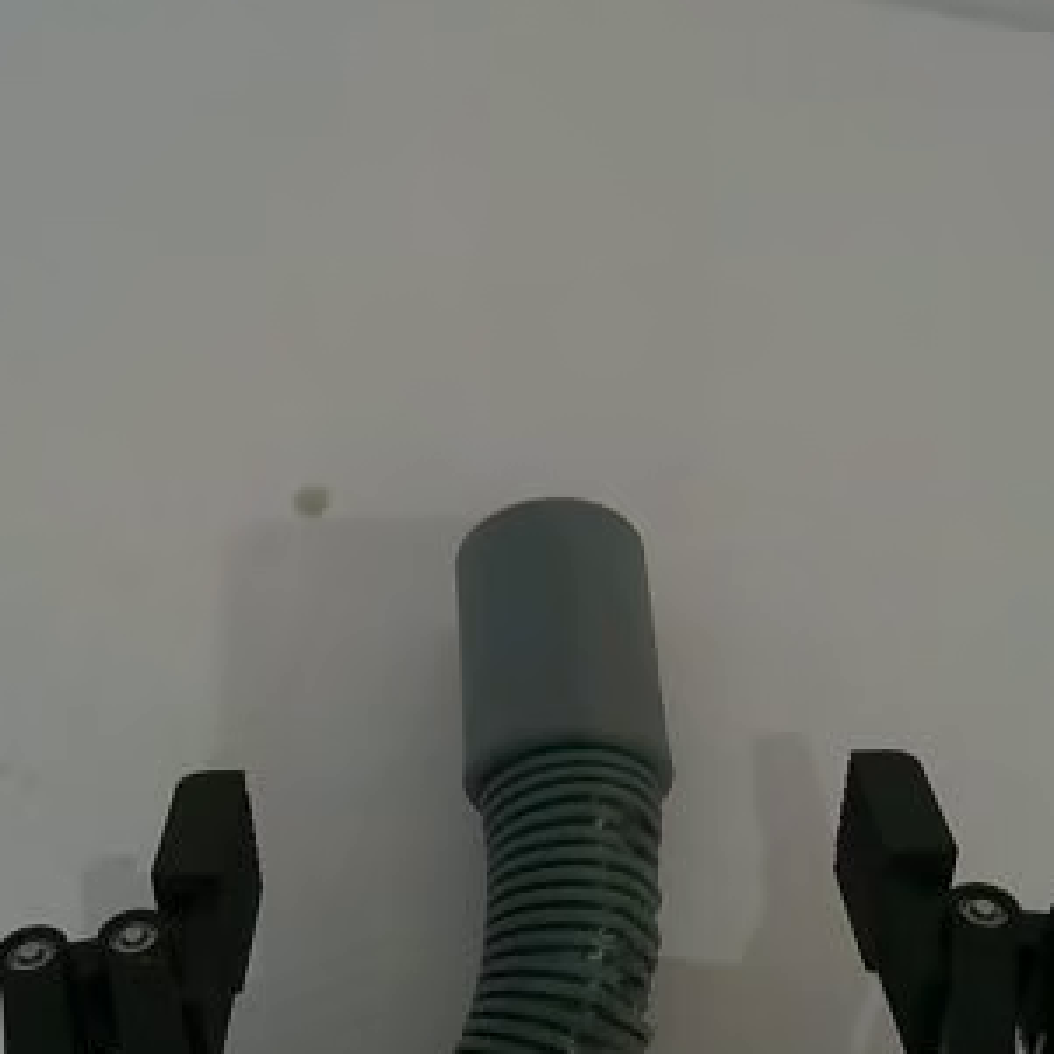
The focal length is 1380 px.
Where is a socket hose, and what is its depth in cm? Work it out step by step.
Pixel: (555, 611)
Endpoints: (475, 798), (661, 806)
Span in pixels = √((661 − 475)² + (806 − 798)²) = 186 px
Actual span ≈ 2.3 cm
Distance from the camera = focal length × actual span / span in pixels = 1380 × 2.3 / 186 = 17.1 cm
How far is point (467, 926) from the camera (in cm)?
19.5
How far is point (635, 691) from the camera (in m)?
0.177
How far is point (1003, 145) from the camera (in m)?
0.296
